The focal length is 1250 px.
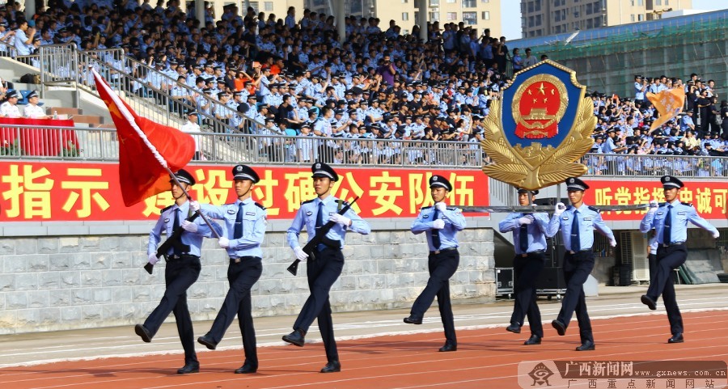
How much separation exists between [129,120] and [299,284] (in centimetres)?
1074

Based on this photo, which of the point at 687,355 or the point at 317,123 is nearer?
the point at 687,355

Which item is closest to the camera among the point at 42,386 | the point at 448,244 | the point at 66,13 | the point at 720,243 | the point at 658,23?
the point at 42,386

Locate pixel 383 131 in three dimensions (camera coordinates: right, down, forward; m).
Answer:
(0.43, -1.36, 26.89)

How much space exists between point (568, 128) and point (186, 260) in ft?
26.4

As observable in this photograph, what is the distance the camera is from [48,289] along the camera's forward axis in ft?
64.1

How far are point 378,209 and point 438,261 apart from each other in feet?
31.0

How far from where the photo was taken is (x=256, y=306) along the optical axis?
22109 mm

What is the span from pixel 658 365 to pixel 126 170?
5.75 meters

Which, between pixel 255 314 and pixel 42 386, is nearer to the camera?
pixel 42 386

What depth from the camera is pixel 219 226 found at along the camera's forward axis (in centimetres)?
1240

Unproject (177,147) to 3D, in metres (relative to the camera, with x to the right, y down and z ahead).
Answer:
(-1.92, -0.48, 12.84)

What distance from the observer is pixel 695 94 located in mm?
39781

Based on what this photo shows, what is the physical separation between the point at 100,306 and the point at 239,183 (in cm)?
869

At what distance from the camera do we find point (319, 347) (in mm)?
15352

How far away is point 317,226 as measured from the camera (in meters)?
12.3

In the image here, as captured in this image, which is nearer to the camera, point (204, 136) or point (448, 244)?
point (448, 244)

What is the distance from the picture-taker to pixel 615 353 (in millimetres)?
13789

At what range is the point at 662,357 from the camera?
1316cm

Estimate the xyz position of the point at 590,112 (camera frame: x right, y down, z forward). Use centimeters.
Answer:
(335, -122, 1845)

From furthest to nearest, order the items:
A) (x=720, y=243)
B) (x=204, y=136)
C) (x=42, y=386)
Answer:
1. (x=720, y=243)
2. (x=204, y=136)
3. (x=42, y=386)

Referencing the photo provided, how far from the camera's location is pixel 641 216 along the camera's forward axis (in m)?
30.1

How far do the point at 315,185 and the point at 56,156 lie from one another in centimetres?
864
